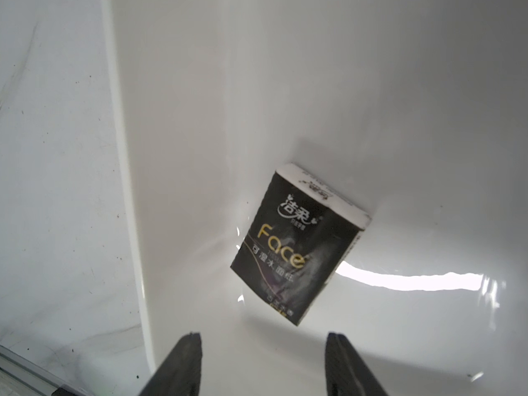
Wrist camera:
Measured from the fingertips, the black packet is 2 inches away.
